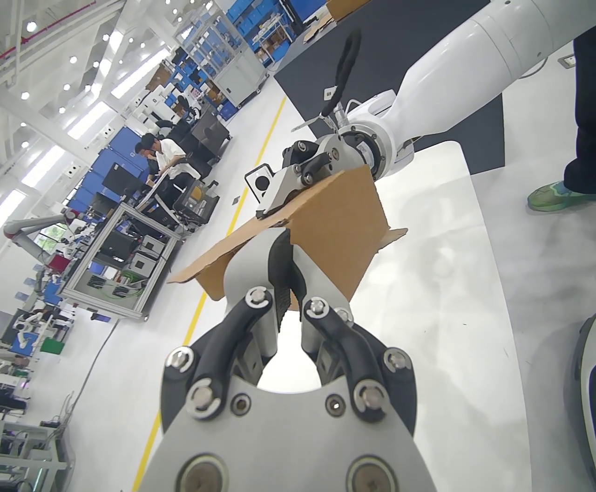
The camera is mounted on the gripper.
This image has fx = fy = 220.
Input: camera-to-pixel [209, 72] minus camera-to-pixel [199, 234]? In feet, please.
Output: 5.5 feet behind.
Input: camera-to-pixel [95, 424] minus camera-to-pixel [110, 478]? In feet, please.
Output: 1.8 feet behind.
Input: distance from camera to pixel [79, 287]? In feet, please.
Output: Maybe 7.2 feet.
Input: How far back from the lens is pixel [126, 303]? In feet, please.
Output: Its depth is about 8.1 feet.
Input: Tell me the distance between the camera and pixel [68, 301]. In feet, please.
Output: 7.3 feet.
